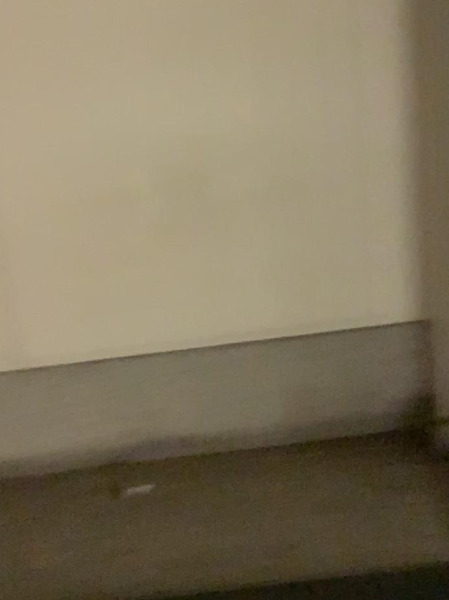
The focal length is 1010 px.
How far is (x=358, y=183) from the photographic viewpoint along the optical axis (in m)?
2.24

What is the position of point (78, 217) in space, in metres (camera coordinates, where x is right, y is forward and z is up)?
(-0.32, 2.24, 0.18)

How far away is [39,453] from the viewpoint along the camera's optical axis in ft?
8.18

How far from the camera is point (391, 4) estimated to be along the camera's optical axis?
2.08 metres

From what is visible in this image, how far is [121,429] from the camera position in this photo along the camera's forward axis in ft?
8.10

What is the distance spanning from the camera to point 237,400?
2.45 metres

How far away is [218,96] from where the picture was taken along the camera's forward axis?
214 centimetres

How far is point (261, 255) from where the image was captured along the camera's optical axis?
230cm

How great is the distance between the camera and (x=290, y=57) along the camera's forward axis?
2.11 meters

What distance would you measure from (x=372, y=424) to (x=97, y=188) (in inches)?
35.0

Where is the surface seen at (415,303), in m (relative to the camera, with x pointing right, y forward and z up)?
(0.45, 2.38, -0.01)

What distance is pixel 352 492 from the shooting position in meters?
2.31

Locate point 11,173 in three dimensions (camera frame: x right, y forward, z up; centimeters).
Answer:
(-47, 219, 27)
